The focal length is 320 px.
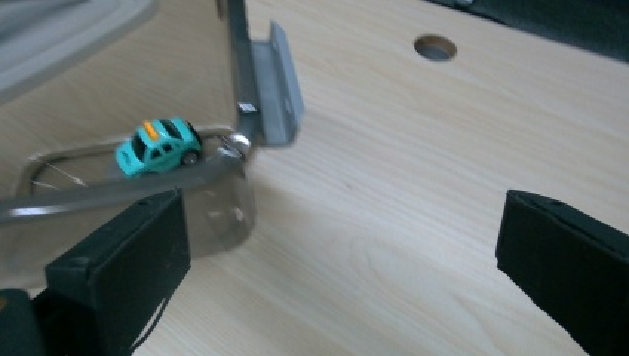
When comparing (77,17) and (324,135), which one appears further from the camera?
(77,17)

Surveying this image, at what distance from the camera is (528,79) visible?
13.68 inches

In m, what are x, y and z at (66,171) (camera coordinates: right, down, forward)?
(-0.217, -0.006, 0.280)

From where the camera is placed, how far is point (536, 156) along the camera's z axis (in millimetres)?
294

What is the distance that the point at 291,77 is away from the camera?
17.8 centimetres

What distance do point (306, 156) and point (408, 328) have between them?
159mm

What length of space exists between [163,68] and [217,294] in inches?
9.91

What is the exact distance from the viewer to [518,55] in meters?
0.37

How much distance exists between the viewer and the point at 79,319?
5.5 cm

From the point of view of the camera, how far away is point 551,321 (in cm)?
22.3

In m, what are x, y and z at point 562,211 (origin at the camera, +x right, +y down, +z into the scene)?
(0.055, 0.007, 0.071)

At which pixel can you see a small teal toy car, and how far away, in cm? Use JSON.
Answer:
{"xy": [159, 147], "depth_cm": 25.2}

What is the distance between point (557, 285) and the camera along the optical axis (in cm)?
7.0

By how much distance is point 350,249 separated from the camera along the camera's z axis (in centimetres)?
24.8

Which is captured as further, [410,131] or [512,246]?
[410,131]

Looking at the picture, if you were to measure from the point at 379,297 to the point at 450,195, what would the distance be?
0.353 ft

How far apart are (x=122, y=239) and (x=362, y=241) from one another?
0.21 meters

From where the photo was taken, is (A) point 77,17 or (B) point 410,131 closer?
(B) point 410,131
